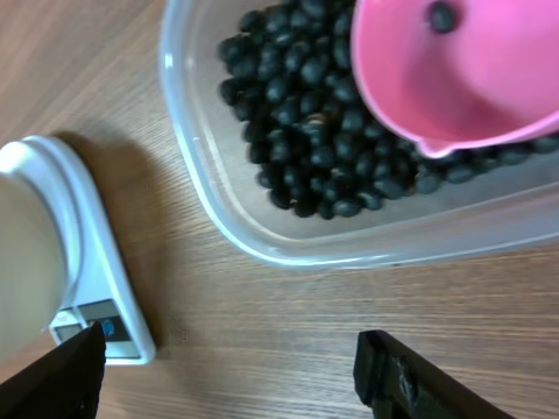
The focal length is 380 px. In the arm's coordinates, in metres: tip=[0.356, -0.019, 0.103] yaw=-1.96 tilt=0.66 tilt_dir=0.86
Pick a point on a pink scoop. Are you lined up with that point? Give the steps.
Pink scoop: pixel (492, 83)
Going straight down, the gripper lands at: (375, 236)
Offset right in the image ≈ 0.041 m
Offset up in the image ≈ 0.068 m
Image right, in the arm's axes = (cos(yaw), sin(yaw)) = (cos(-1.96), sin(-1.96)) = (-0.379, -0.925)
Image up, in the arm's axes = (-sin(yaw), cos(yaw)) = (0.925, -0.379)
Move = offset right · image right + offset up · image up = 0.041 · (-0.379, -0.925) + 0.068 · (0.925, -0.379) = (0.047, -0.064) m
Target = tip + move = (0.356, -0.019) + (0.047, -0.064) = (0.403, -0.083) m
Distance to move = √(0.047² + (-0.064)²) = 0.079 m
Lined up (within 0.02 m)? 0.079 ≥ 0.02, so no
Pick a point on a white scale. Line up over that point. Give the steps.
White scale: pixel (36, 158)
Going straight down, the gripper lands at: (375, 236)
Offset right in the image ≈ -0.262 m
Offset up in the image ≈ 0.023 m
Image right, in the arm's axes = (cos(yaw), sin(yaw)) = (cos(-1.96), sin(-1.96)) = (-0.379, -0.925)
Image up, in the arm's axes = (-sin(yaw), cos(yaw)) = (0.925, -0.379)
Move = offset right · image right + offset up · image up = -0.262 · (-0.379, -0.925) + 0.023 · (0.925, -0.379) = (0.121, 0.234) m
Target = tip + move = (0.356, -0.019) + (0.121, 0.234) = (0.477, 0.215) m
Distance to move = √(0.121² + 0.234²) = 0.263 m
Lined up to begin with (within 0.02 m)? 0.263 ≥ 0.02, so no
